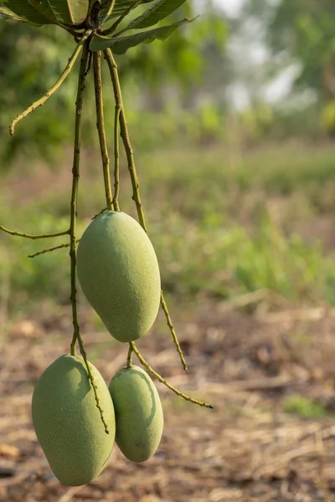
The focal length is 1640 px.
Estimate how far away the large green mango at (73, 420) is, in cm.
137.4
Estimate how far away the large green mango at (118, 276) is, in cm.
134.5
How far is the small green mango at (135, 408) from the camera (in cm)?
140.9
